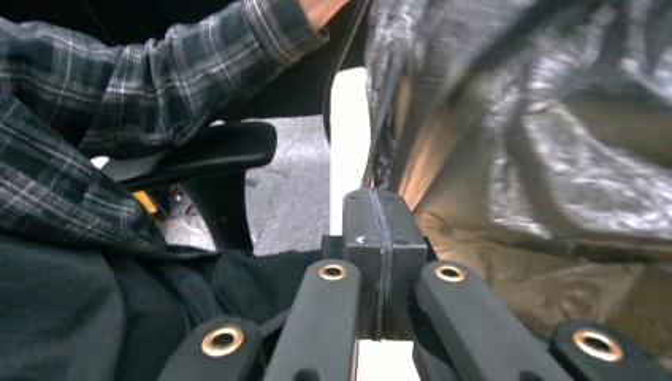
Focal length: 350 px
**Question:** The plaid sleeve at (x=159, y=64) — depth?
**Answer:** 383 millimeters

**Question:** Tell me the distance between the plaid sleeve at (x=159, y=64) and point (x=61, y=332).
**Answer:** 278 millimeters

**Question:** How far from the camera would you say point (x=156, y=346) is?
**Answer:** 287 millimeters

**Question:** Estimate how far from the lens point (x=289, y=107) is.
**Answer:** 1394 millimeters

